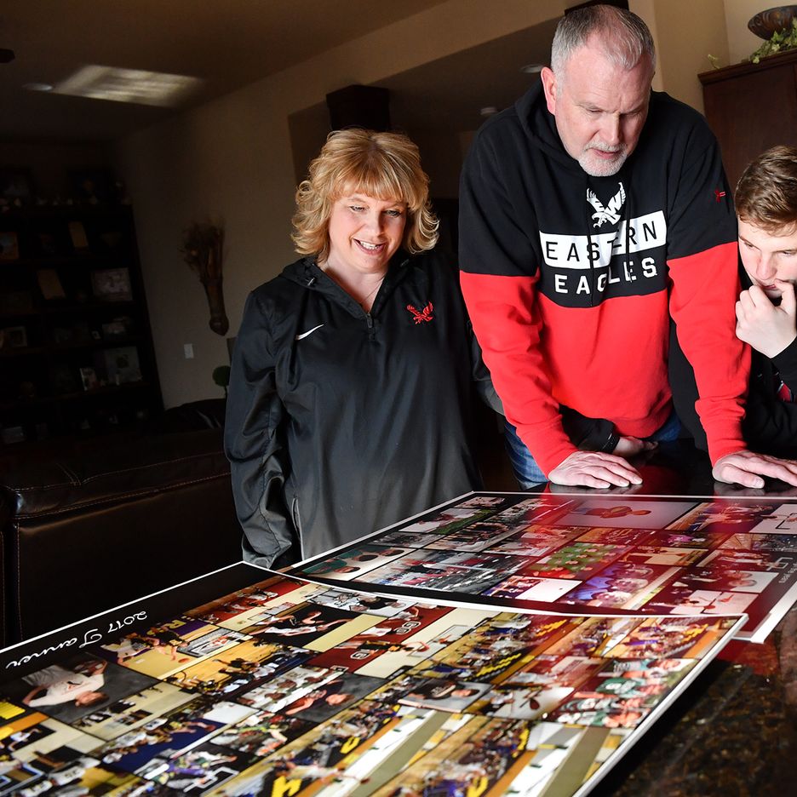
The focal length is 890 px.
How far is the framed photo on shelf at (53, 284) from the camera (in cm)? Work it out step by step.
Edge pixels: (45, 269), (55, 300)
Real size ≈ 27.4 cm
Apparent size = √((55 − 45)² + (300 − 269)²) = 33 px
Distance from the camera = focal length × real size / apparent size = 890 × 27.4 / 33 = 739.0 cm
